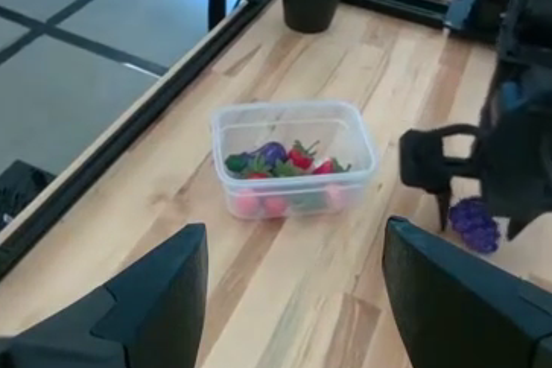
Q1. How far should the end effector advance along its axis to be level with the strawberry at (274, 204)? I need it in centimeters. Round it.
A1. Approx. 40 centimeters.

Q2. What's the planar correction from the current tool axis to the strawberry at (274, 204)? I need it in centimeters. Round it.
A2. Right 2 centimeters and down 18 centimeters.

